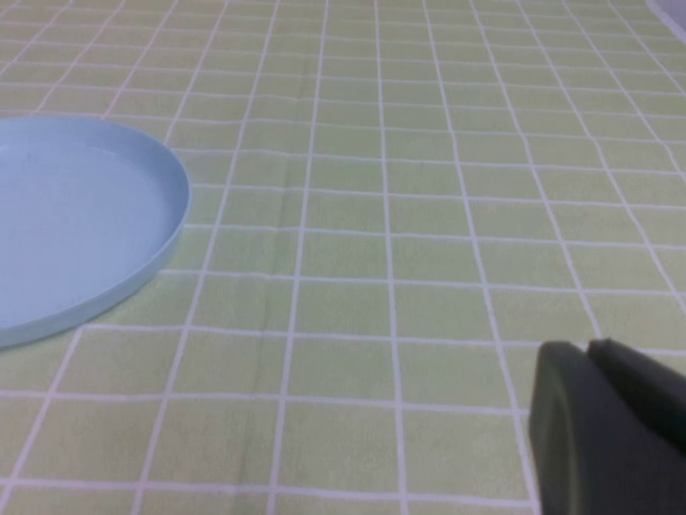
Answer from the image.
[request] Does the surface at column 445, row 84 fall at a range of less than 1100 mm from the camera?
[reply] yes
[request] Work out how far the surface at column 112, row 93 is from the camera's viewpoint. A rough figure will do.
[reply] approximately 506 mm
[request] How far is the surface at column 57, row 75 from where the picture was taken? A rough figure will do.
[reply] approximately 529 mm
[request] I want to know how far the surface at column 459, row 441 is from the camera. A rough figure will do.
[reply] approximately 271 mm
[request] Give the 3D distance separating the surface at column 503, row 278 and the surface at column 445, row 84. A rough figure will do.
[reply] approximately 246 mm
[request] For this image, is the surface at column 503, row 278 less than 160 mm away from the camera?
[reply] no
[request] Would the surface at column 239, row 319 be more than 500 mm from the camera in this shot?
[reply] no
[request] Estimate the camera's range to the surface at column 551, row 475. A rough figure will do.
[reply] approximately 107 mm
